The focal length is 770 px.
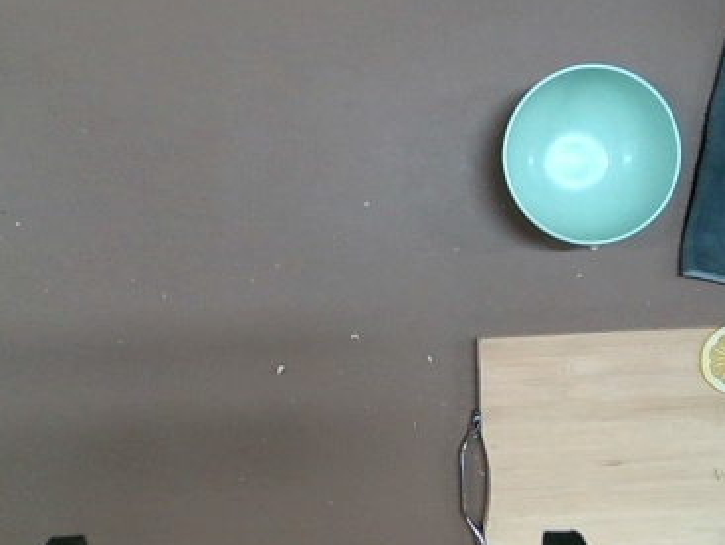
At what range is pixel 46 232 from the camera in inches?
24.83

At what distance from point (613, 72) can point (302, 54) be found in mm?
243

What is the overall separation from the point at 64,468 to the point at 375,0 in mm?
463

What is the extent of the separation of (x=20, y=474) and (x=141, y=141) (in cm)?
29.7

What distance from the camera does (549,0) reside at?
611 mm

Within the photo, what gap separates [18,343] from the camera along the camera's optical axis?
0.637 m

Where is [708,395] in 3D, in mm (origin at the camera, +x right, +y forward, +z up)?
(278, 613, -99)

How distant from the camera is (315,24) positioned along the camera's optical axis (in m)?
0.616

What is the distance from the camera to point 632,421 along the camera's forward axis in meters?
0.616

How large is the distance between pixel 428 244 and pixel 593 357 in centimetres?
16.0

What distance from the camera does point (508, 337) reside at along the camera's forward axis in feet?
2.021

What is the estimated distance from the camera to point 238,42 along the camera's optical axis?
618mm

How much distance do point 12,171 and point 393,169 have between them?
0.312 m

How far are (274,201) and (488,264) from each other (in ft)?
0.595

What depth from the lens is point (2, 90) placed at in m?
0.624

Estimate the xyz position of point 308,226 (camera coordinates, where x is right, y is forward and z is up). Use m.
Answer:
(-0.044, 0.626, 0.037)

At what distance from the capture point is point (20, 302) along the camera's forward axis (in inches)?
24.98

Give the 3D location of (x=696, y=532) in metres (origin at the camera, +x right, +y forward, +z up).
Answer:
(0.272, 0.620, -0.211)
